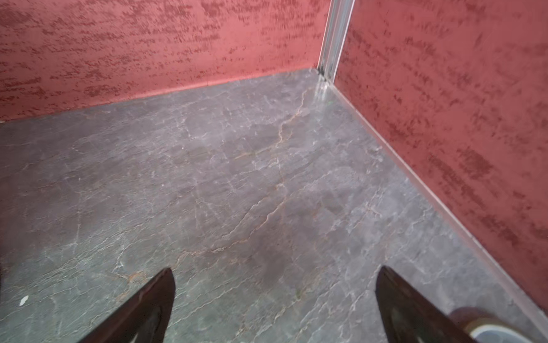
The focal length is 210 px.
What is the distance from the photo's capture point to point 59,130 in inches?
12.51

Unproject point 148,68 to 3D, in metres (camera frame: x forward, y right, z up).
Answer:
(0.366, -0.228, 0.174)

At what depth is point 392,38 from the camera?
0.333 meters

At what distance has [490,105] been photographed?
0.242 meters

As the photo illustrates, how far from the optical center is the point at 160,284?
3.46 inches

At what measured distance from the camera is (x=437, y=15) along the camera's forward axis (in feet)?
0.873

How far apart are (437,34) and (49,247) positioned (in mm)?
524

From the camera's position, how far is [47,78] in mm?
323

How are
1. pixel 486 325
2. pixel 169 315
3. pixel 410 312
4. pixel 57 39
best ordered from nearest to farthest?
pixel 410 312
pixel 169 315
pixel 486 325
pixel 57 39

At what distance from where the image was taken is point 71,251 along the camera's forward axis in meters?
0.221

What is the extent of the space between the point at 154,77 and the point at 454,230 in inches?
20.23

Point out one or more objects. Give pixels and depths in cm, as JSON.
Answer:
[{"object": "round dark lid", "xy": [498, 334], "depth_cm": 18.7}]

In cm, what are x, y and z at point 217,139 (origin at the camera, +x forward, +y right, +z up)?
(32.2, -8.8, 4.8)

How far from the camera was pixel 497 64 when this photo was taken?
22.7cm

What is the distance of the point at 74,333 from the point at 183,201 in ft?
0.451

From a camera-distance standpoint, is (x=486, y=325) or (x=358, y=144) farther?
(x=358, y=144)

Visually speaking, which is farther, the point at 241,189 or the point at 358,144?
the point at 358,144

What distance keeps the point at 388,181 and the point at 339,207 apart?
87 millimetres
